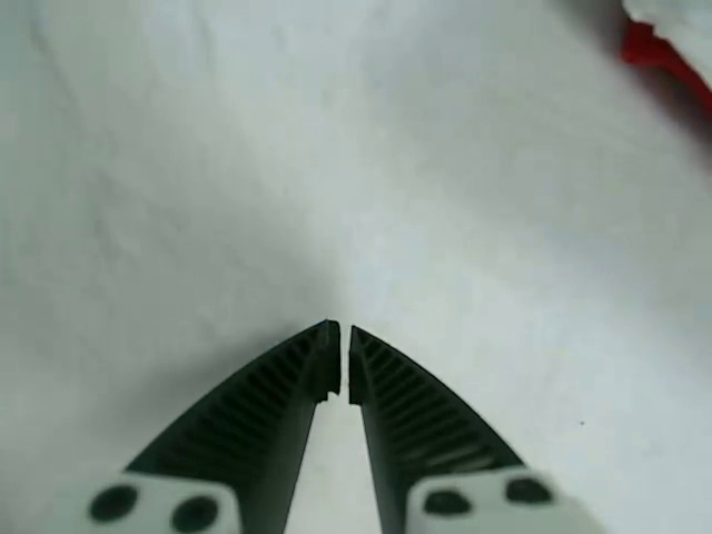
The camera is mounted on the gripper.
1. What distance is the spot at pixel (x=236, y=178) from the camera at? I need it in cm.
Approx. 12.9cm
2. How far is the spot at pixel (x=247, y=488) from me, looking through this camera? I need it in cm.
Approx. 8.0cm
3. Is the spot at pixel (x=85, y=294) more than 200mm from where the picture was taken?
No
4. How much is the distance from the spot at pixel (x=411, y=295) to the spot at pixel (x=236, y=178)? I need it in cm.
Approx. 5.5cm
